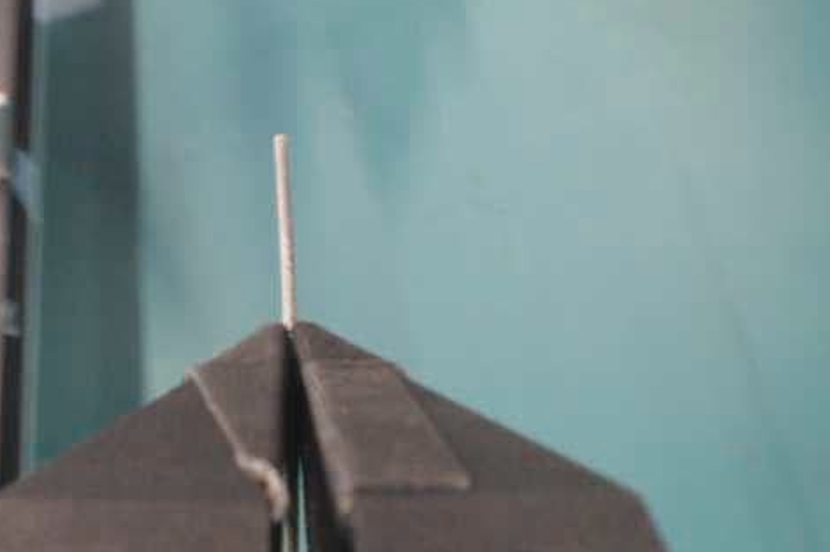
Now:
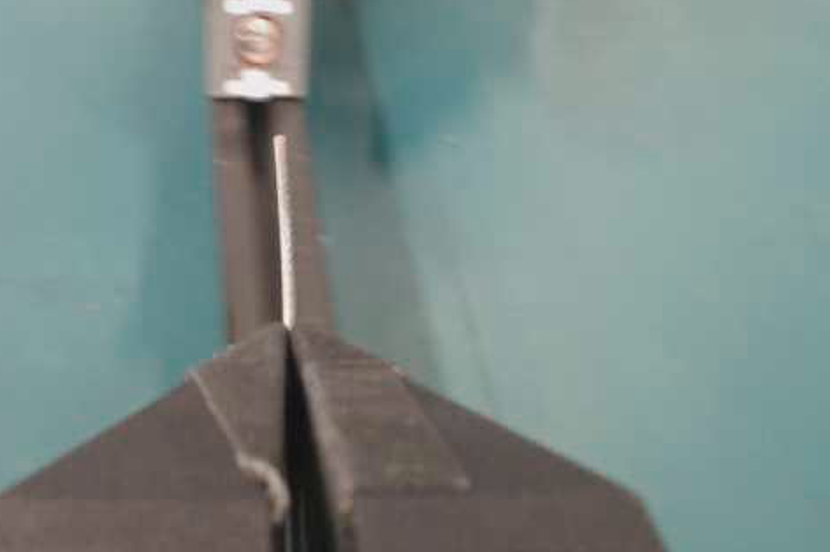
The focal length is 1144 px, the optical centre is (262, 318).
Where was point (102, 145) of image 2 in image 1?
out of view
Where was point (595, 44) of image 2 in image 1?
[326, 26]
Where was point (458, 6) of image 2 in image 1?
[215, 2]
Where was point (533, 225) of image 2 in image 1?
[235, 226]
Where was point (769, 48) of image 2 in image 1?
[485, 2]
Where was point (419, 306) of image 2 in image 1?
[133, 314]
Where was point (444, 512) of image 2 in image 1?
on the gripper
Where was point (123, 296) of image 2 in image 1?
out of view
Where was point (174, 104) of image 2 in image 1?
out of view
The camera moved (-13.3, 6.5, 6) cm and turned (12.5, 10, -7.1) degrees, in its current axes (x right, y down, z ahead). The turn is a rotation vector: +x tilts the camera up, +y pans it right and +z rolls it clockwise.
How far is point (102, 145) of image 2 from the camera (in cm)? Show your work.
Match in image 1: out of view, so can't triangulate
Depth ≈ 28.6 cm
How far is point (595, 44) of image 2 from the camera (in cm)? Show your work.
Match in image 1: (326, 26)
Lens distortion: small
Without the rotation = (326, 26) rotated by (-12.5, -10, 7.1) degrees = (146, 279)
Disparity in x = 146 - 595 = -449 px
Pixels from centre = 146 - 262 = -116 px
Depth = (focal length · move right - pixels from centre · move ahead) / disparity = (1144 · (-13.3) - (-116) · 6) / (-449) = (-15215.2 - (-696)) / (-449) = -14519.2 / (-449) = 32.3 cm
